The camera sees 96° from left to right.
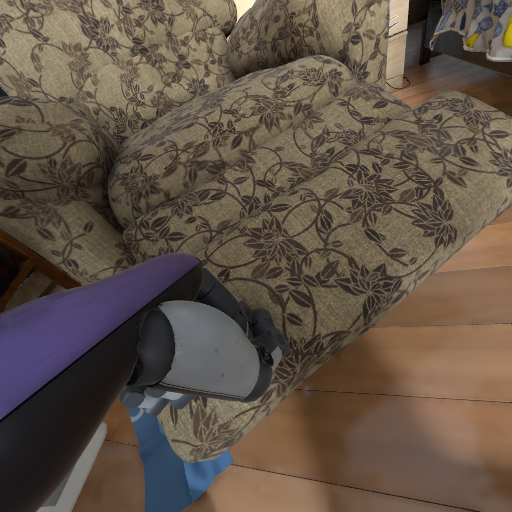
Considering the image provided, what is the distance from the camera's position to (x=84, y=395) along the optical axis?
7.6 cm

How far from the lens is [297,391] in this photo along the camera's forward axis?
1.652 feet

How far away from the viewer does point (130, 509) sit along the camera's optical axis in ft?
1.52

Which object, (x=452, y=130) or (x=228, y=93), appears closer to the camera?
(x=452, y=130)

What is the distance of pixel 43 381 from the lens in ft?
0.22

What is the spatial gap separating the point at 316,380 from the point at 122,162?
0.59 m

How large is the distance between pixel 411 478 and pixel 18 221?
30.06 inches

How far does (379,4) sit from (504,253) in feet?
2.08

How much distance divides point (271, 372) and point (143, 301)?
10.5 centimetres

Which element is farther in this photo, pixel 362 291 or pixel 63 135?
pixel 63 135

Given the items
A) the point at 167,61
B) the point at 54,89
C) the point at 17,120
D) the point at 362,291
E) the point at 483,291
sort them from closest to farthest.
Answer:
1. the point at 362,291
2. the point at 17,120
3. the point at 483,291
4. the point at 54,89
5. the point at 167,61

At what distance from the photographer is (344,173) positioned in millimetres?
354

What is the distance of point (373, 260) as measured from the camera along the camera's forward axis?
0.975 feet

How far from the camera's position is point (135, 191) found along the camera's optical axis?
1.293ft

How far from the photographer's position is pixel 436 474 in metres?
0.36

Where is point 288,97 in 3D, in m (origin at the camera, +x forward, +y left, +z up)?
(0.449, -0.064, 0.313)

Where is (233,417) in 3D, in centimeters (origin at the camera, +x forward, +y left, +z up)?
(25.5, 2.5, -18.1)

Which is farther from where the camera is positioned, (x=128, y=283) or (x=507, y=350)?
(x=507, y=350)

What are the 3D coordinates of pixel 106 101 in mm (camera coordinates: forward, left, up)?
(729, 479, 495)

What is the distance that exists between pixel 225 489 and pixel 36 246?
0.57 metres

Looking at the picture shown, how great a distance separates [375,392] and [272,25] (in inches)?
33.45

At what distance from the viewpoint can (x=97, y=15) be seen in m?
0.65

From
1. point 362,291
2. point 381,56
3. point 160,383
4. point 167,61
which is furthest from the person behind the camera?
point 167,61
